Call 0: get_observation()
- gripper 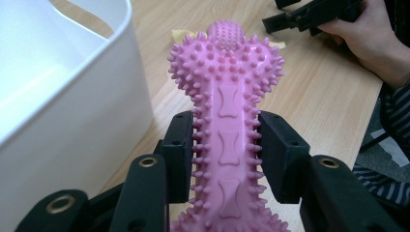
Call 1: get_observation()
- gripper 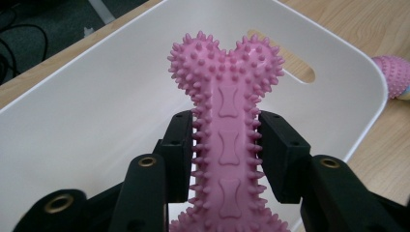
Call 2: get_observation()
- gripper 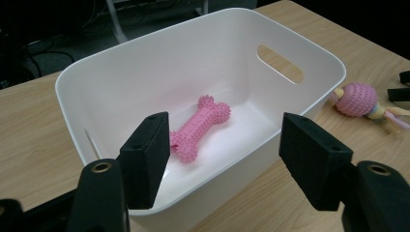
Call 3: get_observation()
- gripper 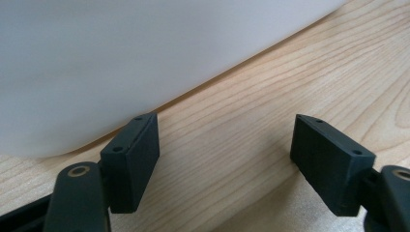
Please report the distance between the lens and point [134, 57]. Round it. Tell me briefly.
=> Point [134, 57] is at a depth of 3 inches.
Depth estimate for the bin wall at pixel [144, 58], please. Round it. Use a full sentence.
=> The camera sees the bin wall at pixel [144, 58] at a depth of 3 inches.
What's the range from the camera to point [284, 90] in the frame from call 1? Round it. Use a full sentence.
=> The distance from the camera to point [284, 90] in the frame from call 1 is 9 inches.
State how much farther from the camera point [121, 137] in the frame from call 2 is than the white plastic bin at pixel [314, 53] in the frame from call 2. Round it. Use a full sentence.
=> The depth gap between the white plastic bin at pixel [314, 53] in the frame from call 2 and the farther point [121, 137] in the frame from call 2 is 3 inches.
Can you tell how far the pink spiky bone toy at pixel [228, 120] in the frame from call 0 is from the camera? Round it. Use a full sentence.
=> By my estimate, the pink spiky bone toy at pixel [228, 120] in the frame from call 0 is 3 inches from the camera.
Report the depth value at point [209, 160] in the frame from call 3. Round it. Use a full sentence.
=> Point [209, 160] in the frame from call 3 appears at a camera distance of 4 inches.
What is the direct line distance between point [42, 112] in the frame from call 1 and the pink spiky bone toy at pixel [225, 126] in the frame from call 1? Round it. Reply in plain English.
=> Straight-line distance, point [42, 112] in the frame from call 1 to the pink spiky bone toy at pixel [225, 126] in the frame from call 1: 6 inches.
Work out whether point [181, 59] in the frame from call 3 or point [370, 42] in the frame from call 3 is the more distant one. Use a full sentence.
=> Comparing how far point [181, 59] in the frame from call 3 and point [370, 42] in the frame from call 3 are from the camera, the farther is point [370, 42] in the frame from call 3.
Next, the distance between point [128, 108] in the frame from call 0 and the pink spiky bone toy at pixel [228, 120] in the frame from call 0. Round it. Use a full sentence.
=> A straight line from point [128, 108] in the frame from call 0 to the pink spiky bone toy at pixel [228, 120] in the frame from call 0 would be 4 inches long.
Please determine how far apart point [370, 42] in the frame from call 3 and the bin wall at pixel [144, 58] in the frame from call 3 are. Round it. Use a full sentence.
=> The actual distance between point [370, 42] in the frame from call 3 and the bin wall at pixel [144, 58] in the frame from call 3 is close to 6 inches.
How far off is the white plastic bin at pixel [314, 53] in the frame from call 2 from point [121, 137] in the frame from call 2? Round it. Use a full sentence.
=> Point [121, 137] in the frame from call 2 and the white plastic bin at pixel [314, 53] in the frame from call 2 are 11 inches apart.
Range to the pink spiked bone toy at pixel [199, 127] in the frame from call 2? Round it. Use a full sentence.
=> The estimated depth of the pink spiked bone toy at pixel [199, 127] in the frame from call 2 from the camera is 12 inches.
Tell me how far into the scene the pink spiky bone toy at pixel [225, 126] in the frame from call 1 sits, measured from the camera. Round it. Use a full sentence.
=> Looking through the camera, the pink spiky bone toy at pixel [225, 126] in the frame from call 1 is about 3 inches away.
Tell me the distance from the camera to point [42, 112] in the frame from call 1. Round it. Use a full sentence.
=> Measured from the camera, point [42, 112] in the frame from call 1 is 7 inches away.
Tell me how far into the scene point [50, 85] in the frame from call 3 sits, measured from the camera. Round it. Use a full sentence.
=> Relative to the camera, point [50, 85] in the frame from call 3 sits at a depth of 3 inches.
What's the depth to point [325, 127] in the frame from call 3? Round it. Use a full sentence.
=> The range from the camera to point [325, 127] in the frame from call 3 is 3 inches.
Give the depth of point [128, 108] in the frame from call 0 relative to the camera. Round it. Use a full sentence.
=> The camera depth at point [128, 108] in the frame from call 0 is 7 inches.
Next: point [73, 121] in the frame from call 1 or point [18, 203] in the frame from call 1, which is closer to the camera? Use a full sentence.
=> The nearer to the camera, of point [73, 121] in the frame from call 1 and point [18, 203] in the frame from call 1, is point [18, 203] in the frame from call 1.
